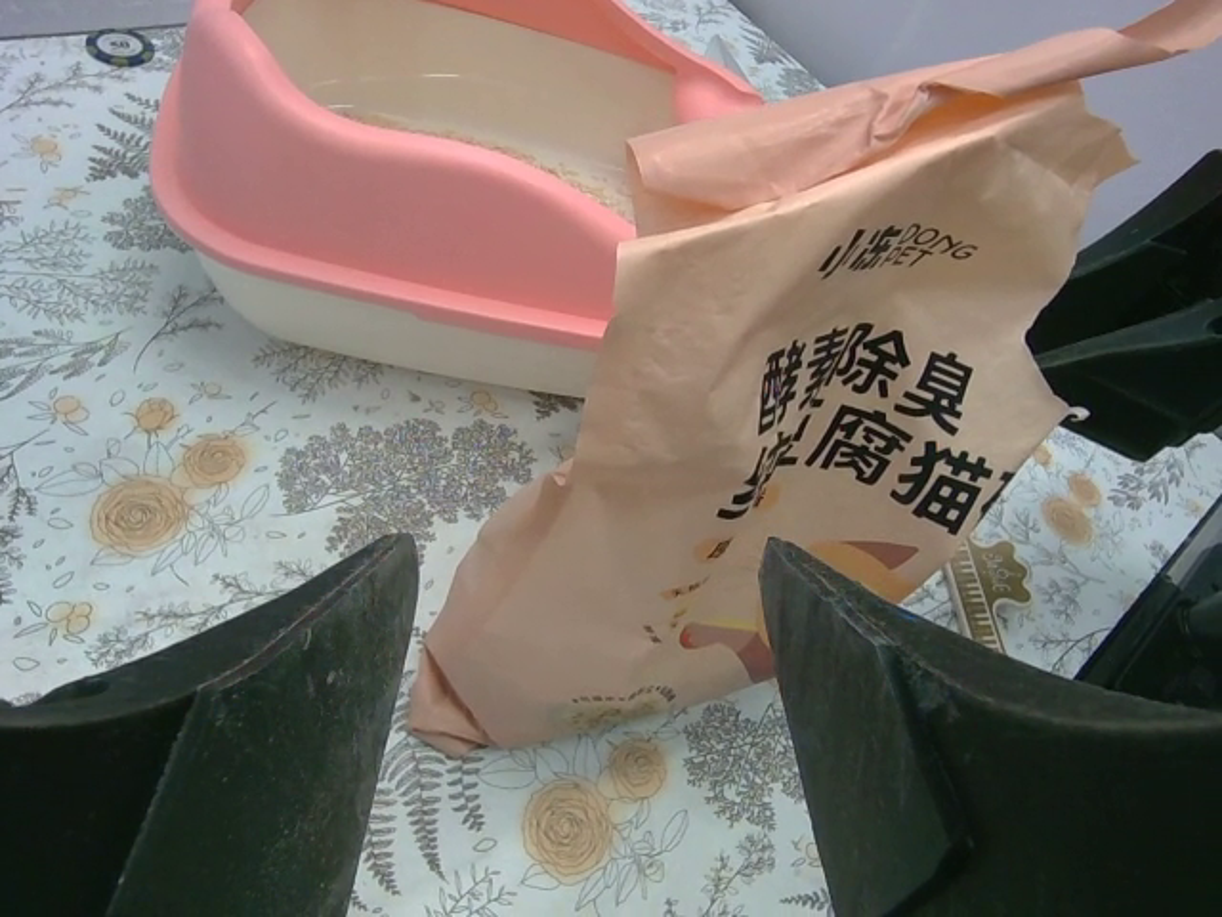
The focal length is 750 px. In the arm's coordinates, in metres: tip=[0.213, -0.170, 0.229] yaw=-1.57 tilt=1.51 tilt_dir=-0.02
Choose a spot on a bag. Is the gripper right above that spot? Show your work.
Bag: at (816, 377)
Spot straight below the gripper: (446, 792)
Error right in the picture ≈ 0.067 m
Error up in the picture ≈ 0.072 m
Picture right, in the arm's axes = (cos(yaw), sin(yaw)) = (cos(-1.57), sin(-1.57)) = (0.001, -1.000)
Picture up, in the arm's axes = (-sin(yaw), cos(yaw)) = (1.000, 0.001)
Move = error right * picture right + error up * picture up = 0.067 * (0.001, -1.000) + 0.072 * (1.000, 0.001) = (0.072, -0.067) m
New position = tip + move = (0.213, -0.170) + (0.072, -0.067) = (0.285, -0.237) m
Length of the move = sqrt(0.072^2 + (-0.067)^2) = 0.098 m
Lined up (within 0.02 m)? 0.098 >= 0.02, so no
